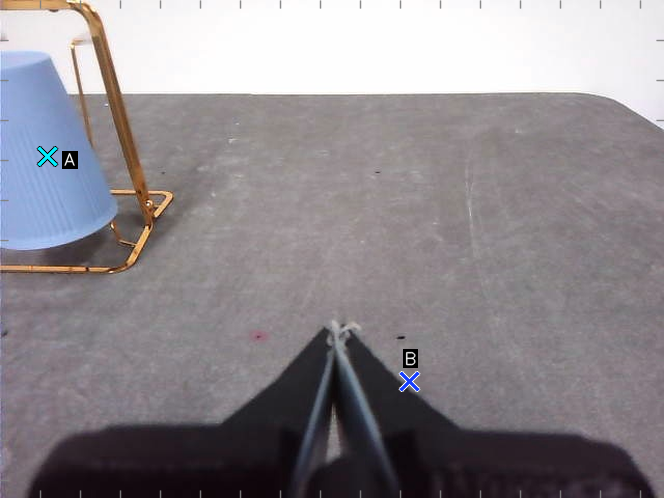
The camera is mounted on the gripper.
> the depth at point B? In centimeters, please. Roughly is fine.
approx. 26cm
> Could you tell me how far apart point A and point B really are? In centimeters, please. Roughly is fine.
approx. 25cm
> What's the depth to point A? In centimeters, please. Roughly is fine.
approx. 28cm
